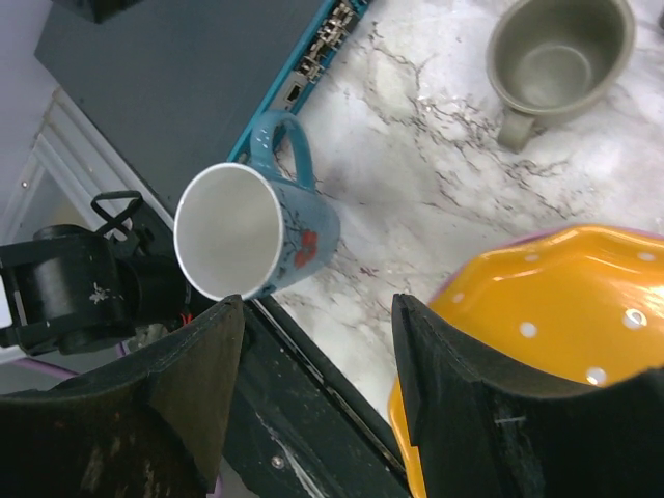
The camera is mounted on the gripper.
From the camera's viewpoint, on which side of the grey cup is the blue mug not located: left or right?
Right.
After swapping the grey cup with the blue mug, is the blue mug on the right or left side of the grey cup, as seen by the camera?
Right.
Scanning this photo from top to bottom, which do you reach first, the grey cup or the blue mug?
The grey cup.
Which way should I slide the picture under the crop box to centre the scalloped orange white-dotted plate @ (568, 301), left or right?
Left.
